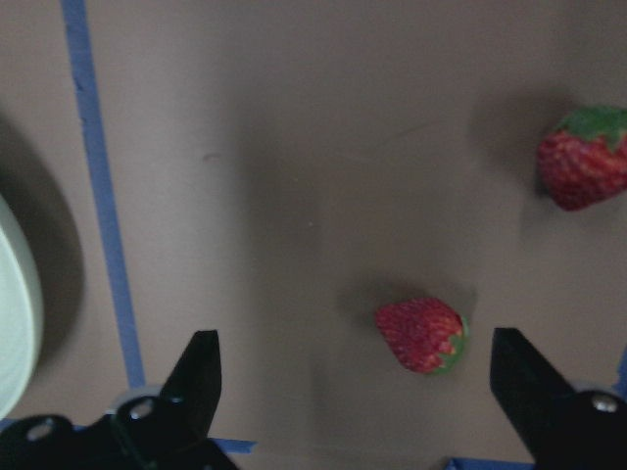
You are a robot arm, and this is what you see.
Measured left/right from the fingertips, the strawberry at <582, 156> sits 7.2 centimeters to the right.
